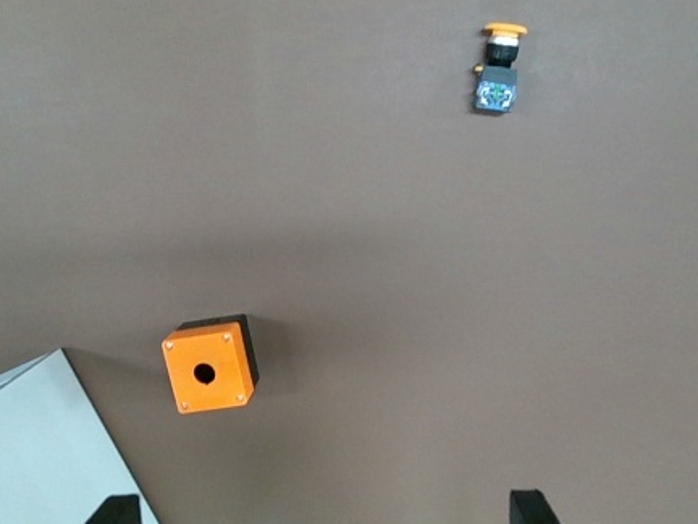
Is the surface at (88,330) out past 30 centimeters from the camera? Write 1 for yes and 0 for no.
1
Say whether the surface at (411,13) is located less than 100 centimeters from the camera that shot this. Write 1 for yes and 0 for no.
1
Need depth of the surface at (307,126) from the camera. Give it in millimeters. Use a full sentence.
Measured from the camera, the surface at (307,126) is 618 millimeters away.
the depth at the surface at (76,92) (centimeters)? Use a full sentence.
Seen from the camera, the surface at (76,92) lies at a depth of 63.0 centimeters.
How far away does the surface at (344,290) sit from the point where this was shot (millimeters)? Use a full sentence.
The camera is separated from the surface at (344,290) by 650 millimeters.
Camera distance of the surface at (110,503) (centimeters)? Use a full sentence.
From the lens, the surface at (110,503) is about 14.4 centimeters away.
